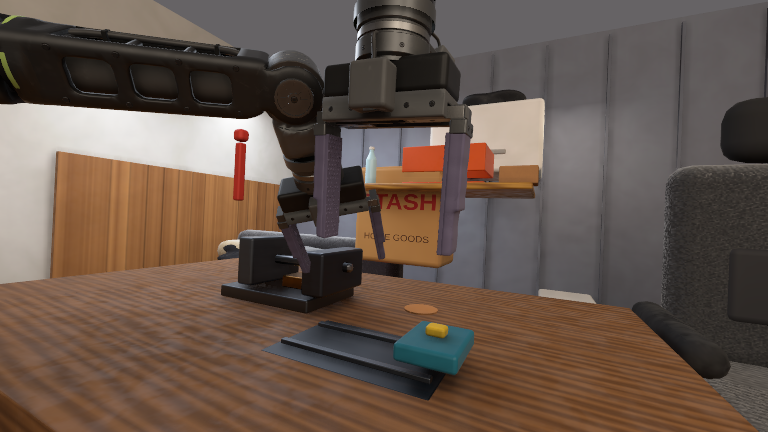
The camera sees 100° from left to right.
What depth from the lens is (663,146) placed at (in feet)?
8.18

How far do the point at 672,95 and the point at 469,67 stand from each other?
1626 mm

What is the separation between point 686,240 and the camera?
3.577ft

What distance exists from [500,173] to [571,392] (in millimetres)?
1316

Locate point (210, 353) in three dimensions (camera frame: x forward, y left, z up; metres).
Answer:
(0.493, 0.265, -0.210)

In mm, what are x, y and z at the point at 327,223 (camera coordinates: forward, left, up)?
(309, 54, -7)

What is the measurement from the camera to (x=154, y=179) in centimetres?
256.4

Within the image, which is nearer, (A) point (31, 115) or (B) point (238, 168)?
(B) point (238, 168)

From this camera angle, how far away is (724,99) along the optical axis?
2.35 meters

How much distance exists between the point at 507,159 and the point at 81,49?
2.18 metres

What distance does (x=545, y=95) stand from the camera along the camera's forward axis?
9.296 feet

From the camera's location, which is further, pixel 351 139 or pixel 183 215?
pixel 351 139

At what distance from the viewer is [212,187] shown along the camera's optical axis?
9.893 feet

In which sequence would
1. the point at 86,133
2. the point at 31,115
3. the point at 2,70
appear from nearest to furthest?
the point at 2,70 < the point at 31,115 < the point at 86,133

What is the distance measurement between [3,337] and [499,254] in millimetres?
3003

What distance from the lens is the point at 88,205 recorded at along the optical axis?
2.20 m

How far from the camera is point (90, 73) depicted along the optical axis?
0.927ft

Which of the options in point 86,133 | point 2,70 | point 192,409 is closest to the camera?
point 2,70

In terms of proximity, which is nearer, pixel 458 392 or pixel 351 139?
pixel 458 392

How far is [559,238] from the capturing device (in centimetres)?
278.7

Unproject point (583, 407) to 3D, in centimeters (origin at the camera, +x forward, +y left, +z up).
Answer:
(39.1, -24.2, -23.2)

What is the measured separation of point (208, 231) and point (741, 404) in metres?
3.35

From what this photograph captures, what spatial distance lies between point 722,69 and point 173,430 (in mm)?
3599
